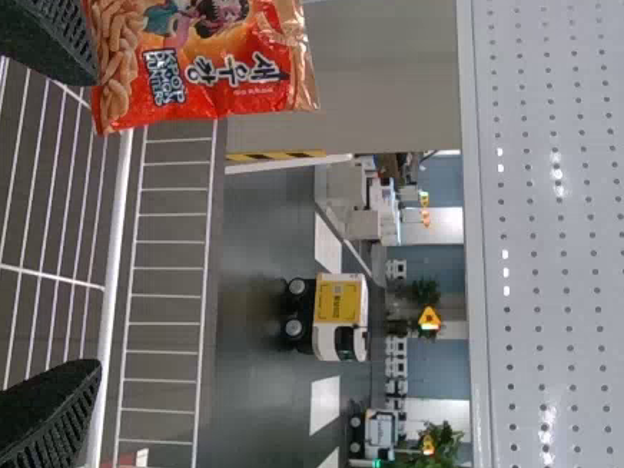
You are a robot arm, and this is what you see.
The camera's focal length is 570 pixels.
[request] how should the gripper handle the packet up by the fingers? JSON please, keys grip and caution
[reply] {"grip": "light, even pressure from both sides", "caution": "the bag is thin and flexible, so squeezing hard could crush the contents or burst it"}
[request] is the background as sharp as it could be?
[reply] no, soft and a bit grainy
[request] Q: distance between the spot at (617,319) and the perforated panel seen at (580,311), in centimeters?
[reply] 3.0
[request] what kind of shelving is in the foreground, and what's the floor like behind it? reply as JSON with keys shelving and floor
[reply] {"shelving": "white wire rack next to a white perforated panel", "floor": "dark grey with white painted markings"}
